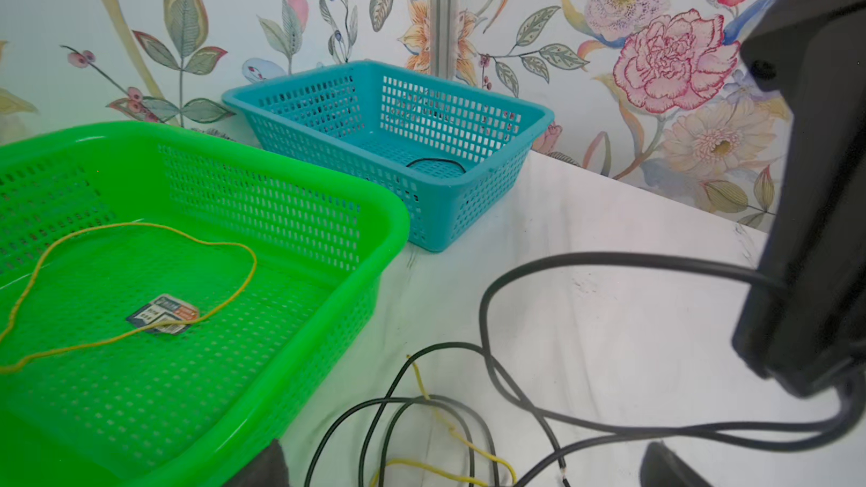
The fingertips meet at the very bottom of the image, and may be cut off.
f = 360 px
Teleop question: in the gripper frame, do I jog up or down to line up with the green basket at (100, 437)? Down
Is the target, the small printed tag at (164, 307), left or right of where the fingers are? Left
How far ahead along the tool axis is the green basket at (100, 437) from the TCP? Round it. 10 centimetres
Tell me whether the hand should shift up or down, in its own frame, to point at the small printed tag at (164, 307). Down
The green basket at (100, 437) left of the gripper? Yep
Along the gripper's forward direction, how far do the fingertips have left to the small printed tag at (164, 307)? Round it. 20 centimetres
